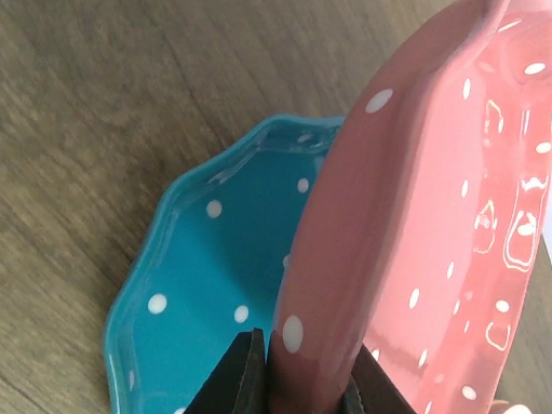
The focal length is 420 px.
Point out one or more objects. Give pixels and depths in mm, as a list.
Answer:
- dotted teal plate (216, 263): 184 mm
- dotted salmon plate (433, 241): 163 mm

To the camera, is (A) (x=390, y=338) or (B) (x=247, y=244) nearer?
(A) (x=390, y=338)

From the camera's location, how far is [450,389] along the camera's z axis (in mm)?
205

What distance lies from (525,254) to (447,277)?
0.169ft

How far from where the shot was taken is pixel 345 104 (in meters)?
0.240

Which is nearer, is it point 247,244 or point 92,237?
point 92,237

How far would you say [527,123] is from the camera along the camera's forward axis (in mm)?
179

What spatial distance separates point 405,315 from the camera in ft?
0.516

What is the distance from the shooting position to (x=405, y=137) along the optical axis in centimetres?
7.1

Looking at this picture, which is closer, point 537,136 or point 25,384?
point 25,384

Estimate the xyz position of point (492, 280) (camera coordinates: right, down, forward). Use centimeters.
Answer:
(11.0, 3.7, 20.9)

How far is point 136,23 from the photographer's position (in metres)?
0.164

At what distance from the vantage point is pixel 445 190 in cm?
16.0

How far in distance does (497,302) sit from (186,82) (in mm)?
183

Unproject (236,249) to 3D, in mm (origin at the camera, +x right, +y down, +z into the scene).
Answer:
(-17, 19, 189)

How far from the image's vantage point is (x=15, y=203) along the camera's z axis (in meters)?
0.142

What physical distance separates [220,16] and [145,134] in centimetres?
6.5

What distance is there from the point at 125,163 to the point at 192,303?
0.205ft
